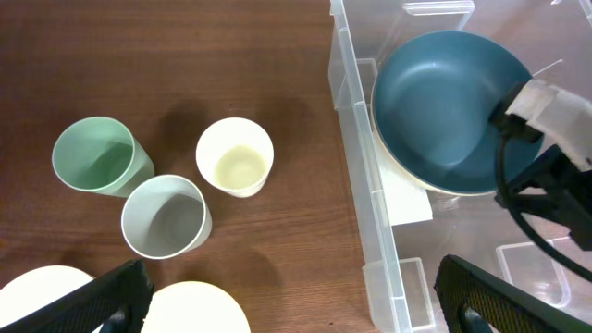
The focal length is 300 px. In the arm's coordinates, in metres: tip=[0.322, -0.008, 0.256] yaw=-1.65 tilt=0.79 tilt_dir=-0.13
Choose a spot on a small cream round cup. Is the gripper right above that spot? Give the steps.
Small cream round cup: pixel (233, 132)
Going straight down, the gripper lands at: (284, 270)
Offset right in the image ≈ -0.059 m
Offset up in the image ≈ 0.142 m
Image right, in the arm's axes = (cos(yaw), sin(yaw)) = (cos(-1.65), sin(-1.65)) = (-0.079, -0.997)
Image up, in the arm's axes = (-sin(yaw), cos(yaw)) = (0.997, -0.079)
Move = offset right × image right + offset up × image up = -0.059 × (-0.079, -0.997) + 0.142 × (0.997, -0.079) = (0.146, 0.048) m
New position = tip + move = (0.322, -0.008) + (0.146, 0.048) = (0.468, 0.040) m
Distance to move = √(0.146² + 0.048²) = 0.154 m
Lined up (within 0.02 m)? 0.154 ≥ 0.02, so no
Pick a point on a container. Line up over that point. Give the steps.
Container: pixel (541, 28)
Going straight down, the gripper lands at: (284, 270)
Offset right in the image ≈ 0.306 m
Offset up in the image ≈ 0.280 m
Image right, in the arm's axes = (cos(yaw), sin(yaw)) = (cos(-1.65), sin(-1.65)) = (-0.079, -0.997)
Image up, in the arm's axes = (-sin(yaw), cos(yaw)) = (0.997, -0.079)
Move = offset right × image right + offset up × image up = 0.306 × (-0.079, -0.997) + 0.280 × (0.997, -0.079) = (0.255, -0.327) m
New position = tip + move = (0.322, -0.008) + (0.255, -0.327) = (0.577, -0.335) m
Distance to move = √(0.255² + (-0.327)²) = 0.415 m
Lined up already (within 0.02 m)? 0.415 ≥ 0.02, so no
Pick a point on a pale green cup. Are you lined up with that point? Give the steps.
Pale green cup: pixel (104, 166)
Going straight down, the gripper lands at: (284, 270)
Offset right in the image ≈ -0.215 m
Offset up in the image ≈ 0.113 m
Image right, in the arm's axes = (cos(yaw), sin(yaw)) = (cos(-1.65), sin(-1.65)) = (-0.079, -0.997)
Image up, in the arm's axes = (-sin(yaw), cos(yaw)) = (0.997, -0.079)
Move = offset right × image right + offset up × image up = -0.215 × (-0.079, -0.997) + 0.113 × (0.997, -0.079) = (0.130, 0.205) m
New position = tip + move = (0.322, -0.008) + (0.130, 0.205) = (0.452, 0.197) m
Distance to move = √(0.130² + 0.205²) = 0.243 m
Lined up (within 0.02 m)? 0.243 ≥ 0.02, so no
